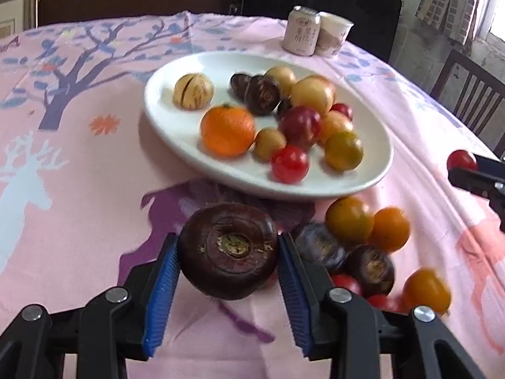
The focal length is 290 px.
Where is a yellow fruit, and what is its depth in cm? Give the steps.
Pixel: (193, 90)
Endpoints: (173, 91), (213, 91)
Size in pixels = 213 − 173 = 40 px
True size ≈ 4.1 cm
Distance = focal length × true size ÷ size in pixels = 290 × 4.1 ÷ 40 = 29.7 cm
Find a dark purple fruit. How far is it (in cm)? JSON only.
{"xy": [227, 247], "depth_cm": 10.9}
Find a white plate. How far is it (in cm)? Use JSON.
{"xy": [376, 166], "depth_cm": 24.2}
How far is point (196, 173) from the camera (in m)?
0.24
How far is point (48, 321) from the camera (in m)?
0.06
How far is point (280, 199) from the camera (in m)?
0.20
